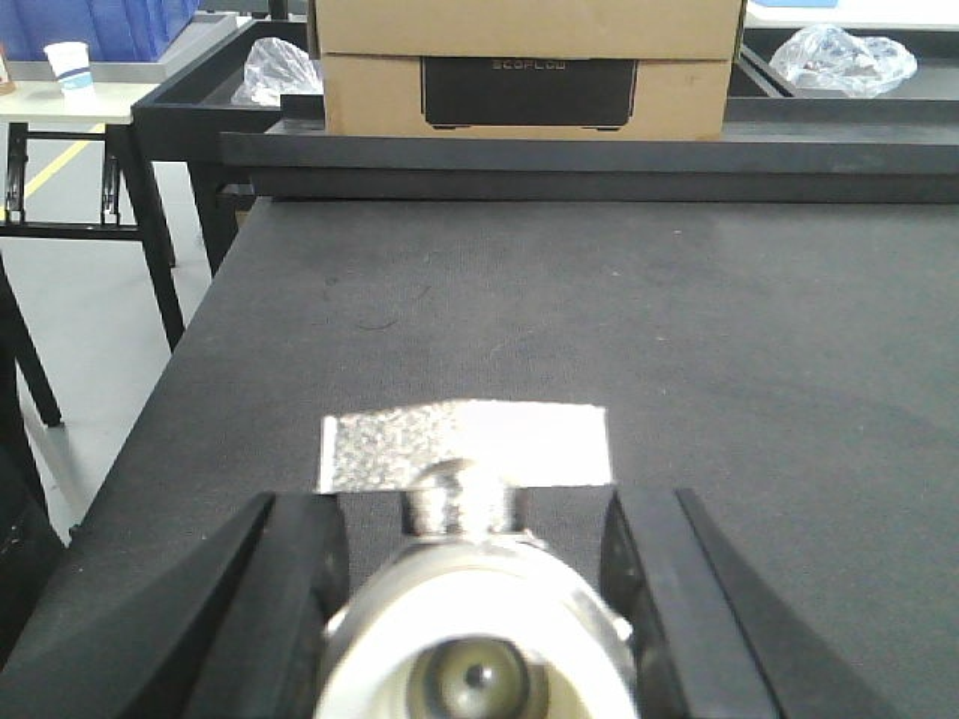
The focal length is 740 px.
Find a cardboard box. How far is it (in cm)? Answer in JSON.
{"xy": [525, 62], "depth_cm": 81.6}
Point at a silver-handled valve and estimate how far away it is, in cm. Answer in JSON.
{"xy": [477, 665], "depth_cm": 9.8}
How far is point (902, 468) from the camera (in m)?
0.532
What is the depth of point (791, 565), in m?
0.464
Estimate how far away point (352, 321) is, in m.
0.699
